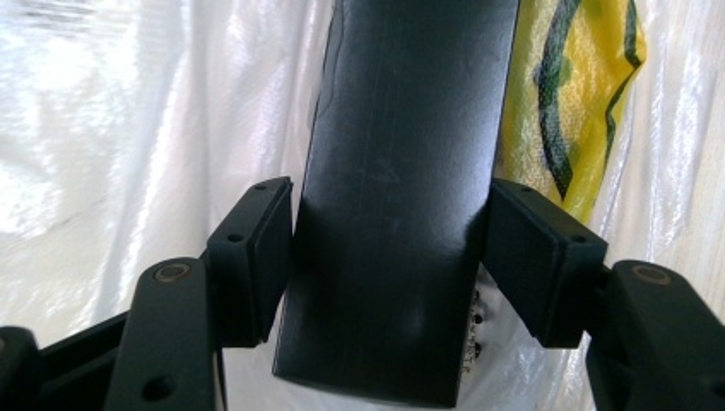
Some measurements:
| the yellow packet at [573, 103] observed depth | 127 mm |
| 3D distance between the black box at [402, 172] and the yellow packet at [573, 103] | 73 mm |
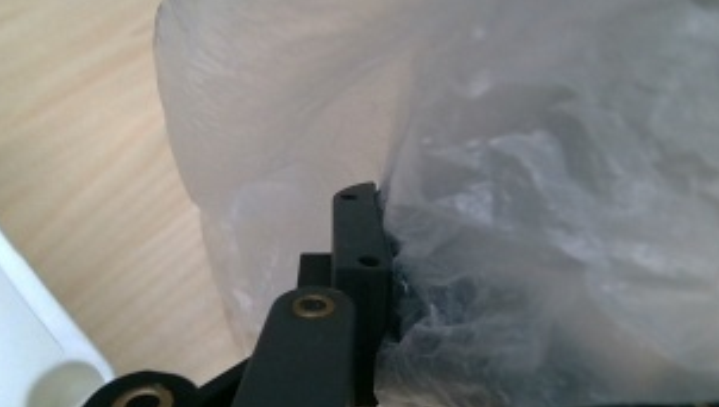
| the point at [22, 246] observed depth | 203 mm |
| 3D distance between the point at [72, 148] and the point at [134, 355] | 105 mm |
